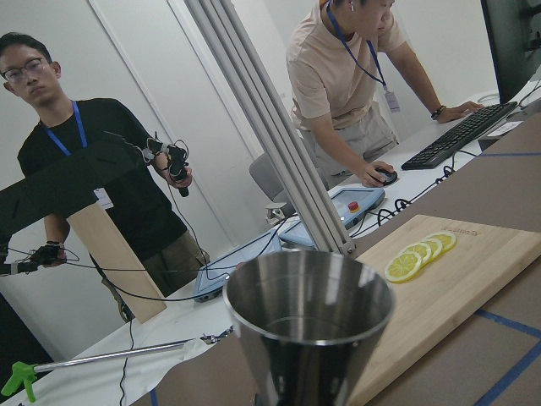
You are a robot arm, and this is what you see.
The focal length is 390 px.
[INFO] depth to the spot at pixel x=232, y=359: 0.6 m.
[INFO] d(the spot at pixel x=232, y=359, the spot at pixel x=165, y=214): 1.1 m.
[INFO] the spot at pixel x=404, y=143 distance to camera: 1.6 m.
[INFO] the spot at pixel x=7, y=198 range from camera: 1.1 m.
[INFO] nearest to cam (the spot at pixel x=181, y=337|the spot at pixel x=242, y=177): The spot at pixel x=181, y=337.
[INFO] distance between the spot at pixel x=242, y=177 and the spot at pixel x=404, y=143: 1.3 m.
